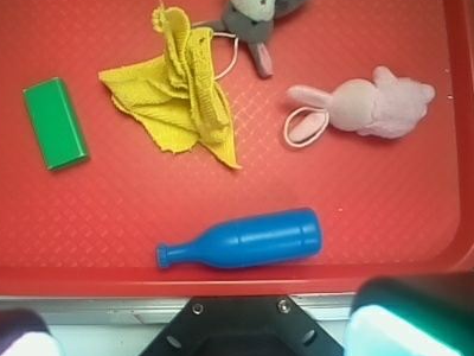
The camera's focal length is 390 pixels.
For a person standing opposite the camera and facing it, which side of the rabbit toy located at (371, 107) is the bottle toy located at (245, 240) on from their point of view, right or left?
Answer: Right
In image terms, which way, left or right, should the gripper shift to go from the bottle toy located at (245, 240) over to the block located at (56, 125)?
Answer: Left
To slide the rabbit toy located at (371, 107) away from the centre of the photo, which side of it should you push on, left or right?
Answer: Left
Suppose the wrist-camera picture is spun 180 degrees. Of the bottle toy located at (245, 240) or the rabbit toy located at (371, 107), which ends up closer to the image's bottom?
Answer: The rabbit toy
